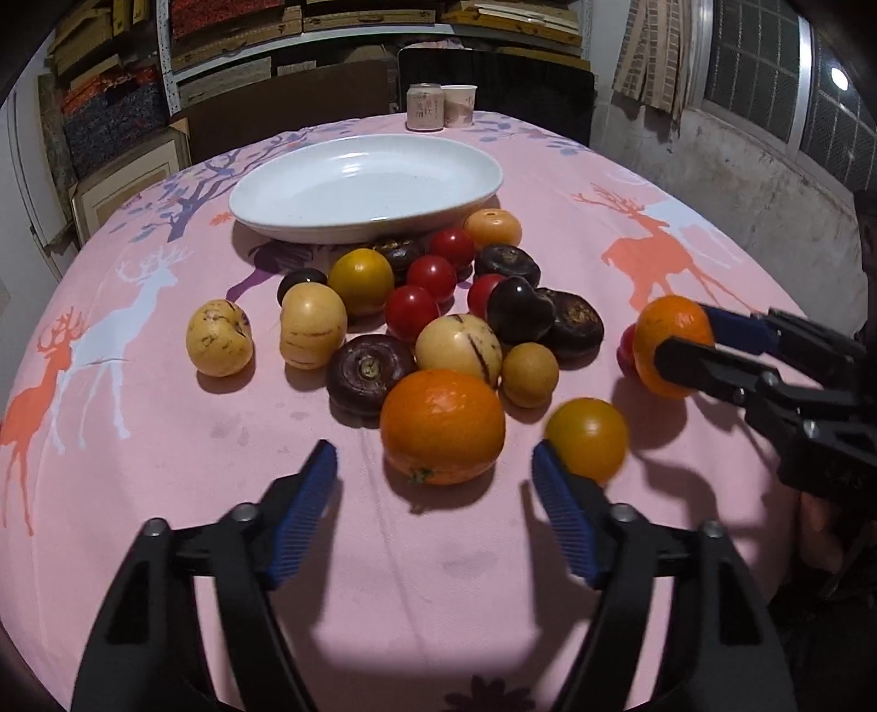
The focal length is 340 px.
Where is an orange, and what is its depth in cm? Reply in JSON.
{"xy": [443, 421], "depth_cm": 10.5}
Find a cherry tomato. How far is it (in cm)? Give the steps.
Position in the image: (431, 273)
Opposite edges: (412, 263), (454, 288)
Span in pixels = √((454 - 412)² + (288 - 263)²) = 49 px
True span ≈ 2.8 cm
Depth = focal length × true span / span in pixels = 340 × 2.8 / 49 = 19.4 cm
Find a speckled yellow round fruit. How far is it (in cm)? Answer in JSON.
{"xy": [217, 334], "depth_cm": 14.1}
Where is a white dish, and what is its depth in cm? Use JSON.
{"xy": [354, 189], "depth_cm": 29.6}
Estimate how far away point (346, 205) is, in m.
0.273
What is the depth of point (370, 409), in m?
0.141
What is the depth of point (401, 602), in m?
0.098
